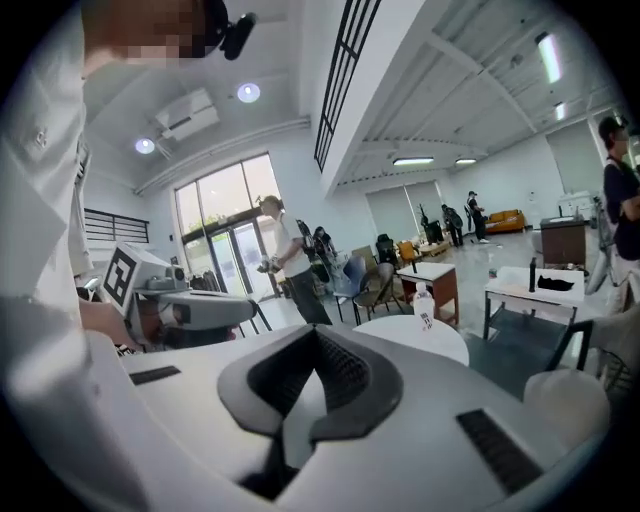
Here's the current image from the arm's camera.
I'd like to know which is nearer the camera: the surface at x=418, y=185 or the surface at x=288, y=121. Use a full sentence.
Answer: Between the surface at x=288, y=121 and the surface at x=418, y=185, the nearer to the camera turns out to be the surface at x=288, y=121.
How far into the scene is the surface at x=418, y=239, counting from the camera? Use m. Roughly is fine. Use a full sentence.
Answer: The camera is separated from the surface at x=418, y=239 by 4.8 m.
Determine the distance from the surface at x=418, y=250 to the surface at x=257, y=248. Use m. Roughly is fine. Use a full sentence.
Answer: In the real scene, the surface at x=418, y=250 and the surface at x=257, y=248 are separated by 4.7 m, point to point.
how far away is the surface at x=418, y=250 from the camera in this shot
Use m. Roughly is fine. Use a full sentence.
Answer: Along the camera's viewing axis, the surface at x=418, y=250 is 3.8 m out.
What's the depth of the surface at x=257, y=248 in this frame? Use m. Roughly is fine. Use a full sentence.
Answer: From the viewpoint of this photo, the surface at x=257, y=248 is 4.4 m away.
